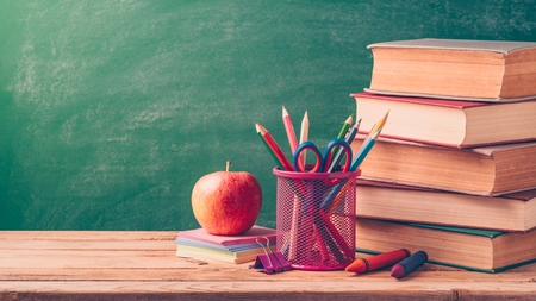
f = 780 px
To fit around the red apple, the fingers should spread 0.077 m.
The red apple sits 0.849 m from the camera.
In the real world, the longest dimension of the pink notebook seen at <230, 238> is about 0.107 m.
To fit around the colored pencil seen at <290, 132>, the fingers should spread 0.006 m.
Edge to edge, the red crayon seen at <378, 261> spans 0.014 m.
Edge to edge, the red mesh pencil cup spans 0.078 m.
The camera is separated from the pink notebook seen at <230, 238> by 0.840 m.
